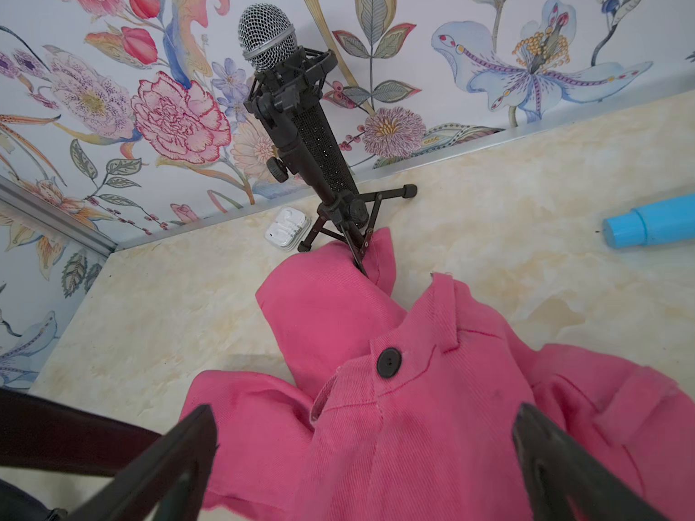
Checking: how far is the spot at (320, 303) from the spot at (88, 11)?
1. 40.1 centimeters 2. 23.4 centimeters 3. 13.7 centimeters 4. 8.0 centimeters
1

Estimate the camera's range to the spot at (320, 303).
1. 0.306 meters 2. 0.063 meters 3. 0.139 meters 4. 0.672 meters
1

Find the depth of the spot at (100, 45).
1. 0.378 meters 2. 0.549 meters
1

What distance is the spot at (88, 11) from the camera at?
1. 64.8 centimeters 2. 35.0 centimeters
2

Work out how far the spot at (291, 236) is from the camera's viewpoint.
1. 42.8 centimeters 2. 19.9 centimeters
1

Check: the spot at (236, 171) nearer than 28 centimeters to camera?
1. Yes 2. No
2

